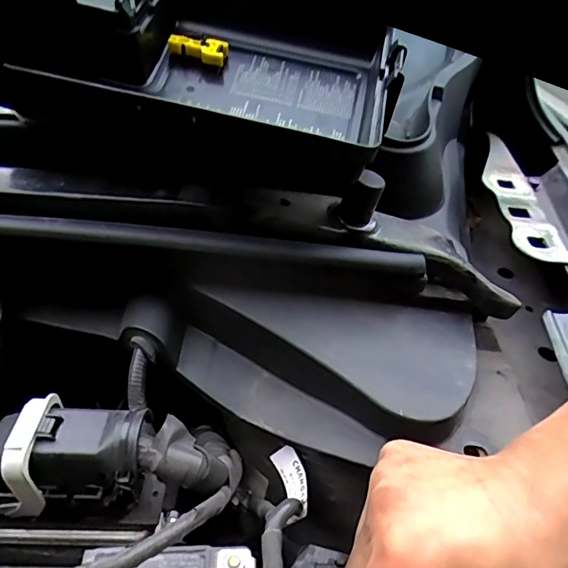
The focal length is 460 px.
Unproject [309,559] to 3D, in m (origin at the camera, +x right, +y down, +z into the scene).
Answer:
(0.015, 0.168, 0.281)

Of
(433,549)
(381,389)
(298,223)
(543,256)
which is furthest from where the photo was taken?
(543,256)

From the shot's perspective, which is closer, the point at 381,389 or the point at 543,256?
the point at 381,389

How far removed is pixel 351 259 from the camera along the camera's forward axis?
294mm

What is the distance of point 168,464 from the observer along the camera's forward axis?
235mm

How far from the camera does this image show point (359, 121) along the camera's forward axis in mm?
307

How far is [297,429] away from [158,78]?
251 millimetres

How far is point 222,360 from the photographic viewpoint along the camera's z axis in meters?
0.310

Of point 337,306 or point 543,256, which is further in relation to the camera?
point 543,256

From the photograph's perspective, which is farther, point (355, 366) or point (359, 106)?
point (359, 106)

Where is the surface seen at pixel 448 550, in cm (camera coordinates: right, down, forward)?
(6.6, 10.7, 18.5)

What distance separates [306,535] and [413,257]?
0.196 metres

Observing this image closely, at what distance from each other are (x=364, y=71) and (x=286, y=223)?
136mm

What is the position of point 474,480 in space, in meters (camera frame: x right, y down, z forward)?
(0.088, 0.091, 0.213)

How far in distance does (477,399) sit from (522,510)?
12.1cm

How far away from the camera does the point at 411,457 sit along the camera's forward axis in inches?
9.20

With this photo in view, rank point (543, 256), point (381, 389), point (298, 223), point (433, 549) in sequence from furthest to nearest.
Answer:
point (543, 256) → point (298, 223) → point (381, 389) → point (433, 549)

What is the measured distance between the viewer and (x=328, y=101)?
0.328 metres

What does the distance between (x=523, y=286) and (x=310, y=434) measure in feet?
0.882

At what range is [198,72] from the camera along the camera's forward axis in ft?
1.104

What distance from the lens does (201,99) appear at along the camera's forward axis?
1.036 feet

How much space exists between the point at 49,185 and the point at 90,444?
0.148m

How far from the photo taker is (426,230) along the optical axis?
0.338m
